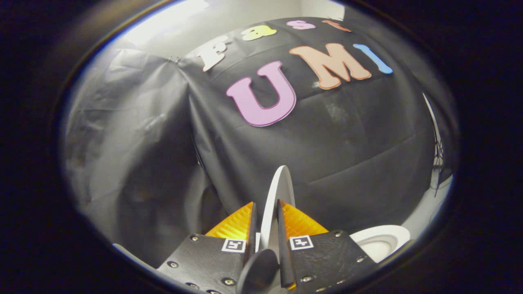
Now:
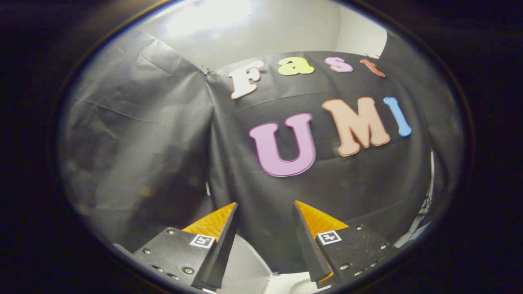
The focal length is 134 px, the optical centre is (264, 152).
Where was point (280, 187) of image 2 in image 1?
[269, 137]
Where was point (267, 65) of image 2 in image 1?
[232, 37]
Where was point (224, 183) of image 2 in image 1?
[210, 145]
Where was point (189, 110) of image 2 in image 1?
[165, 91]
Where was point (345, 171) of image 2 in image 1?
[333, 105]
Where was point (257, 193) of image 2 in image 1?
[248, 149]
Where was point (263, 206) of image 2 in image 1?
[258, 162]
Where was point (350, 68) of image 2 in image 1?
[313, 26]
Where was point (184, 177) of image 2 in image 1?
[167, 146]
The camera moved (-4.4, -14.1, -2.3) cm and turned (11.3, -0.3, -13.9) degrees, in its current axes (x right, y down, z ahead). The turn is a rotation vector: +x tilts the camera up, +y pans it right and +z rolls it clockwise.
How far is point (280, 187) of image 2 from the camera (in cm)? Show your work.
Match in image 1: (269, 137)
Lens distortion: too large to triangulate
Depth ≈ 58.9 cm
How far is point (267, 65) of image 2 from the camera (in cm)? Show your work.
Match in image 1: (232, 37)
Lens distortion: too large to triangulate
Depth ≈ 82.5 cm
